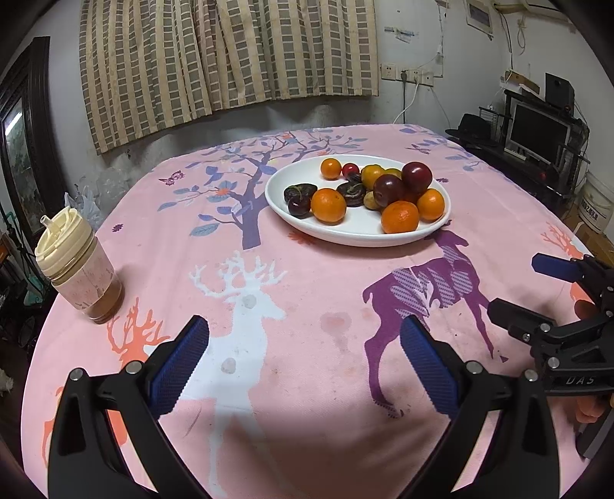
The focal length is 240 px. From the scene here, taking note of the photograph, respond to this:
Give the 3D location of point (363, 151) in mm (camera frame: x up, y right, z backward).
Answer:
(226, 135, -485)

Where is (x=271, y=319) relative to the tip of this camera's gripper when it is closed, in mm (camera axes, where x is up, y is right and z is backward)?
(-22, -27, -64)

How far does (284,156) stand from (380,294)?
383 mm

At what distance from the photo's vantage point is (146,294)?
21.6cm

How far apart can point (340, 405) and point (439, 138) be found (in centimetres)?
72.4

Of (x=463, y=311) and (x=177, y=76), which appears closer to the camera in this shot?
(x=463, y=311)

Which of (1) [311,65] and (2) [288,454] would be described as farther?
(1) [311,65]

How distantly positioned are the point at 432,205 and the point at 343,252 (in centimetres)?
12.4

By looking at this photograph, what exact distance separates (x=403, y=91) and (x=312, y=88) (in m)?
0.50

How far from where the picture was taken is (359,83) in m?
0.82

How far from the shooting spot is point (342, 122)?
103.5 centimetres

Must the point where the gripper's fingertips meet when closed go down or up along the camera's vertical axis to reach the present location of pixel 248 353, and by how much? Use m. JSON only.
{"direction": "down", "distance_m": 0.045}

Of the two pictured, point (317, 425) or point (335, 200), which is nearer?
point (317, 425)

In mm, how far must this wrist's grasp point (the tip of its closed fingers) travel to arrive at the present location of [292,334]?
62

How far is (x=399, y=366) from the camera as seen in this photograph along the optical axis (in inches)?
5.97

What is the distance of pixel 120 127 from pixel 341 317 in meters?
1.19

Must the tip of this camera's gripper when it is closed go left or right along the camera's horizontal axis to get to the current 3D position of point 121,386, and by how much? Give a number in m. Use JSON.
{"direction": "left", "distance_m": 0.059}

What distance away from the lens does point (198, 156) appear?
22.42 inches

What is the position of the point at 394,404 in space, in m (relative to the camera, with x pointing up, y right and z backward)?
(-0.105, 0.062, -0.129)

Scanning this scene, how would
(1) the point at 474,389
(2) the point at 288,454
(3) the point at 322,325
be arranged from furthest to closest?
(3) the point at 322,325, (2) the point at 288,454, (1) the point at 474,389

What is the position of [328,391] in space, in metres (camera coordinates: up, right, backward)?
(-0.097, 0.017, -0.144)

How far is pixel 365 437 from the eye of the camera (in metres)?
0.11

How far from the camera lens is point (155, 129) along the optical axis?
838 millimetres

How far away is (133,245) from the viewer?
0.29m

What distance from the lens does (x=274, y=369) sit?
0.526ft

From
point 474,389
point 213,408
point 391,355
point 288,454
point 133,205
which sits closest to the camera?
point 474,389

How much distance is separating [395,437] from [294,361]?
9.4 cm
